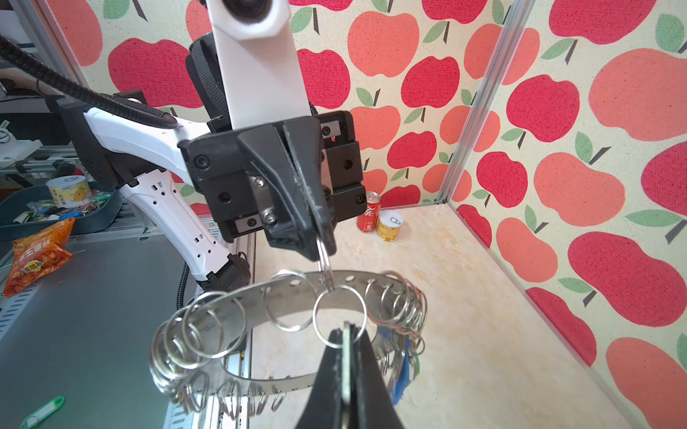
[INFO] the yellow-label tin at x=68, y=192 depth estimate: 65.2 centimeters
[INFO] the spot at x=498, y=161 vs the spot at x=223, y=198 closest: the spot at x=223, y=198
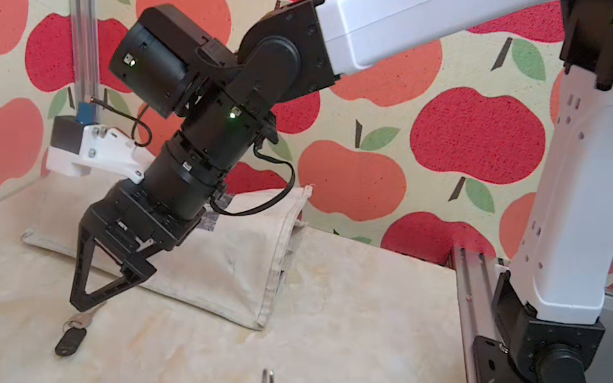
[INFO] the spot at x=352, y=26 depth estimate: 30.2 centimeters
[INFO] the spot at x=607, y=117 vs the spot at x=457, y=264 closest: the spot at x=607, y=117
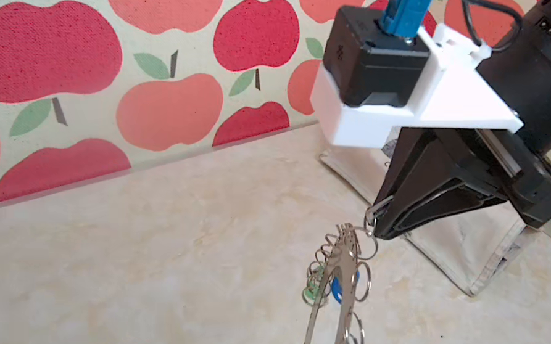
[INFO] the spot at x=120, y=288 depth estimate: 55.9 centimeters
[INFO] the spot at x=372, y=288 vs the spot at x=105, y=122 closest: the spot at x=372, y=288
